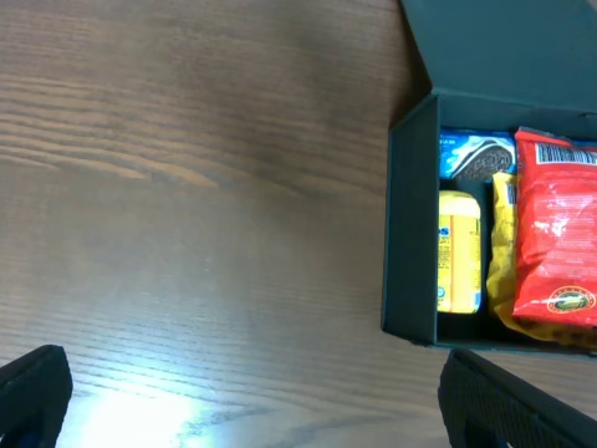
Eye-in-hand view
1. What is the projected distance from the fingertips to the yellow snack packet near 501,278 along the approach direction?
20.5 cm.
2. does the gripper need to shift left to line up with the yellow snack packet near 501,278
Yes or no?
No.
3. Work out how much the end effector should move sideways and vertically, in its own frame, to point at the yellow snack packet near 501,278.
Right 20.4 cm; down 11.0 cm.
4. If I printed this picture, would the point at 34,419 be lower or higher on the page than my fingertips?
Lower.
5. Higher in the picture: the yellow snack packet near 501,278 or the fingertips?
The yellow snack packet near 501,278.
